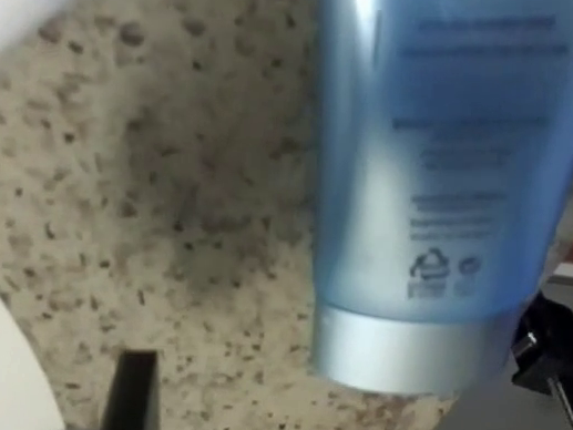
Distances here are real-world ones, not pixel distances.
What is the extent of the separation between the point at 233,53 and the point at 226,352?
3.22 inches

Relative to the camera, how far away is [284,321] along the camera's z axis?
0.192m

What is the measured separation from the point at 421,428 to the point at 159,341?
0.080 metres

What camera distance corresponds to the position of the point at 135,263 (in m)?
0.176

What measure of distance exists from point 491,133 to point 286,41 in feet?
0.129

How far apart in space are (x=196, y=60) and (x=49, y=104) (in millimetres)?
29

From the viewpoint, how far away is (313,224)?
173mm

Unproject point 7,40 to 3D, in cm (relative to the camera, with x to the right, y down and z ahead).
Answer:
(-3.9, -2.4, 11.2)

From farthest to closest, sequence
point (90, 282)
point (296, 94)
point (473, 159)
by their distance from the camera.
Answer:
point (90, 282)
point (296, 94)
point (473, 159)

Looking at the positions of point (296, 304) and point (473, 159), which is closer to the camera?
point (473, 159)

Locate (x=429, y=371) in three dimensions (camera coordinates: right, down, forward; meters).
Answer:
(0.028, 0.031, 0.162)

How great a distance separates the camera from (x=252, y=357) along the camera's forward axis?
0.200 metres

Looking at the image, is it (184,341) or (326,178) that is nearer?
(326,178)

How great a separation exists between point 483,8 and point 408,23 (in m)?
0.010

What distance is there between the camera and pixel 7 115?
0.489ft

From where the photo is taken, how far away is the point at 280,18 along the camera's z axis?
0.142m

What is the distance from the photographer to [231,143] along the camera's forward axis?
157 millimetres

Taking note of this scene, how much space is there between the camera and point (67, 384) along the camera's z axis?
20.3 cm

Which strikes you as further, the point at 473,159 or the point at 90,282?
the point at 90,282

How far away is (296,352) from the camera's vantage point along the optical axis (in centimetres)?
19.9

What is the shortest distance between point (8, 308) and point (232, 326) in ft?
0.172

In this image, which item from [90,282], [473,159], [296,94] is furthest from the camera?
[90,282]

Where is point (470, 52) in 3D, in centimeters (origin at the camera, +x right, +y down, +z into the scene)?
(2.6, -2.3, 12.0)
